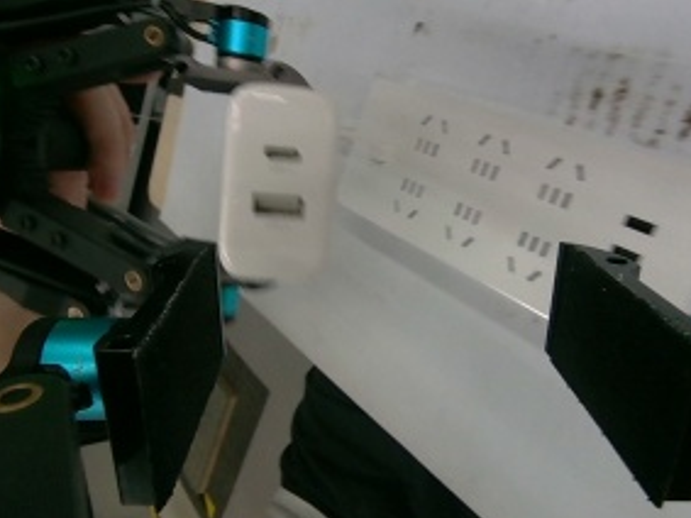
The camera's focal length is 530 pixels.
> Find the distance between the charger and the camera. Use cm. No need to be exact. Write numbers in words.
Fifteen centimetres.
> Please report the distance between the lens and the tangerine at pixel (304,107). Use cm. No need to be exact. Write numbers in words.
Not in view.
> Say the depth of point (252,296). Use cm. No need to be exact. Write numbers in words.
Forty-eight centimetres.
